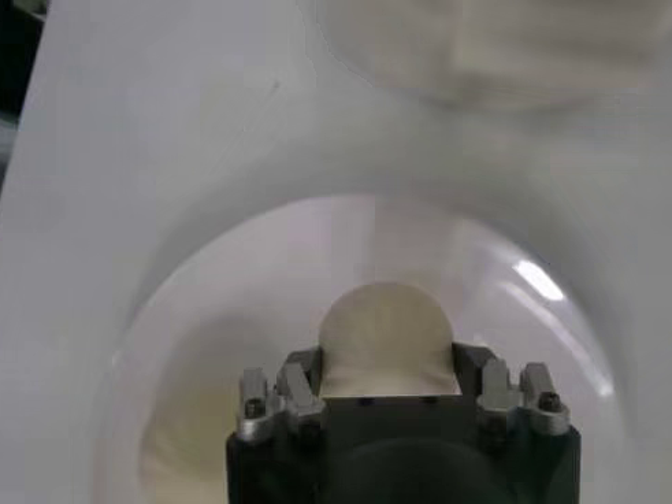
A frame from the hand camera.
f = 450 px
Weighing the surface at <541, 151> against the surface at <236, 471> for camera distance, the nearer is the surface at <236, 471>.
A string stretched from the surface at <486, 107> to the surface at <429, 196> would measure 0.075 m.
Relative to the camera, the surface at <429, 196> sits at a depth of 0.298 m.
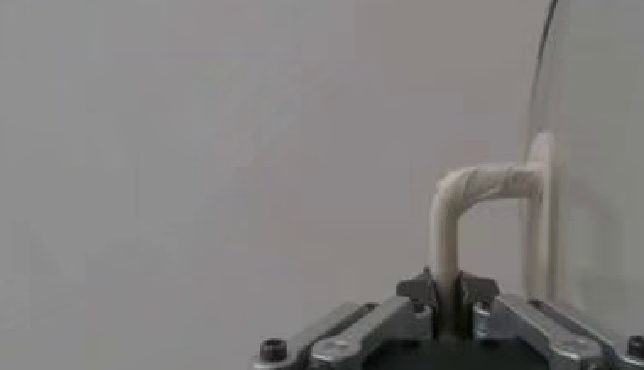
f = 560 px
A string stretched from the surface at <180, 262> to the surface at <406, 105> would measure 0.304 m.
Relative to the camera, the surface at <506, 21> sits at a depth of 0.488 m.
